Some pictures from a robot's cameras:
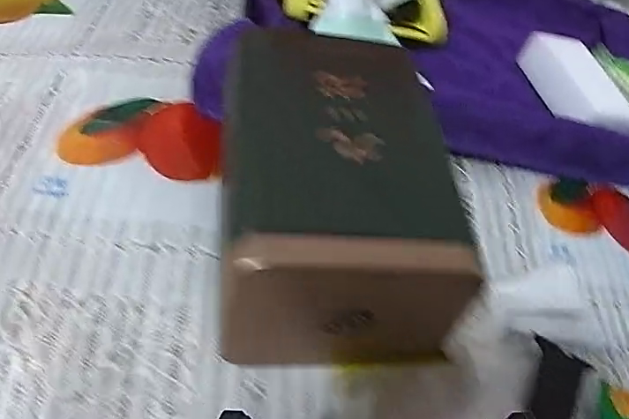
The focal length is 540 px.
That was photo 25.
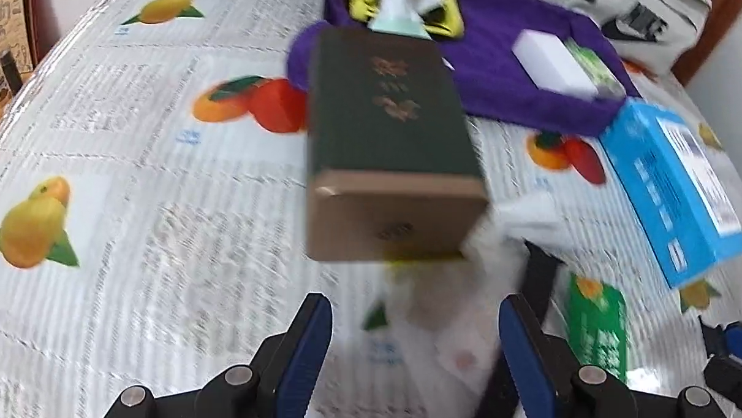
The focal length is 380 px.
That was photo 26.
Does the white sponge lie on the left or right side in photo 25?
right
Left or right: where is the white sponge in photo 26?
right
